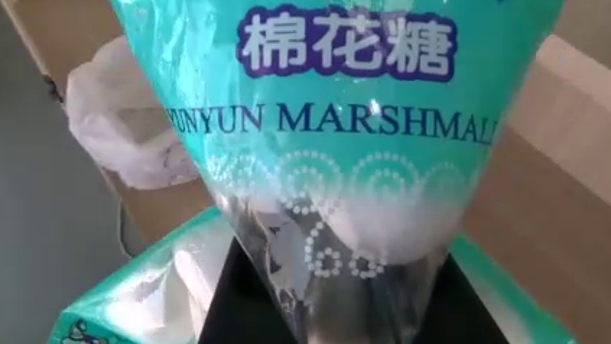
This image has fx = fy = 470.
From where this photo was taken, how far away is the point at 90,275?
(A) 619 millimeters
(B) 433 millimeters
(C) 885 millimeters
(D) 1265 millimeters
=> D
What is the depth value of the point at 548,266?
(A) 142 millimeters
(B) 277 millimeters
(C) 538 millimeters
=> C
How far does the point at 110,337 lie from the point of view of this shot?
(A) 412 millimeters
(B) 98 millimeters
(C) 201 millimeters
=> B
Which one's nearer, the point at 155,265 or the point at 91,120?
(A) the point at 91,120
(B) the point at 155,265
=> B
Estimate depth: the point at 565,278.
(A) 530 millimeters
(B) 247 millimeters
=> A
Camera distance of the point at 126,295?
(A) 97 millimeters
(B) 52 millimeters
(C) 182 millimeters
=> A
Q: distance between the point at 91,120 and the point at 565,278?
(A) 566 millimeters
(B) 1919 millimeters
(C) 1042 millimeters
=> A
